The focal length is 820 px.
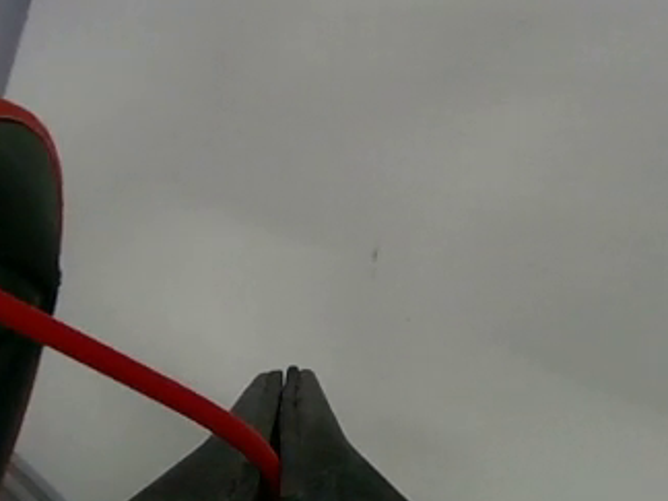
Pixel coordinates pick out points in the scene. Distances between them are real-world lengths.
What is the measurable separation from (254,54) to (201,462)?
13.83 inches

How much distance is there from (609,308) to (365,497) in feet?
0.66

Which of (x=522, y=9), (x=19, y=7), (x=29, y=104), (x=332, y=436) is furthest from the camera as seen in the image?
(x=19, y=7)

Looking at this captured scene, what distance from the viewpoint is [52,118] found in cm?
57.0

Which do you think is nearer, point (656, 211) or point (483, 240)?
point (656, 211)

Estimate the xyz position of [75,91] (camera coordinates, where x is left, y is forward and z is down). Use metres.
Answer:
(0.177, 0.555, -0.108)

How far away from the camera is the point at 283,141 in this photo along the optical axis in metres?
0.40

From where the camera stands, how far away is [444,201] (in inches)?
12.68

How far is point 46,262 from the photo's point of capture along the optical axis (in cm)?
19.9

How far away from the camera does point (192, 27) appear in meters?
0.47

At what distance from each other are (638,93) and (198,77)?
0.842 ft

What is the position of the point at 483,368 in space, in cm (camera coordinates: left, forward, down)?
(-5.4, 29.4, 4.2)

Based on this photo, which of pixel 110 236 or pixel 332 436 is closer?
pixel 332 436

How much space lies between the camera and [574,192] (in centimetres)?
28.4

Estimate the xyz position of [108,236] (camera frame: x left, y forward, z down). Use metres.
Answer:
(0.136, 0.490, -0.009)

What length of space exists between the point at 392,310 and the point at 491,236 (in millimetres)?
52

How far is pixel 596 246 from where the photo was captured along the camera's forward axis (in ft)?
0.90

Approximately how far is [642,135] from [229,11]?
0.837 feet

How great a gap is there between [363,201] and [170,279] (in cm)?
13.8

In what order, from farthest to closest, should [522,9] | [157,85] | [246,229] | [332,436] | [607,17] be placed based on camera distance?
1. [157,85]
2. [246,229]
3. [522,9]
4. [607,17]
5. [332,436]

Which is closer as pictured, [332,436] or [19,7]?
[332,436]

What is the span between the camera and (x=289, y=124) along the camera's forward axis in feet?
1.29

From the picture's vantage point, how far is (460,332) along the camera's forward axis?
304 mm
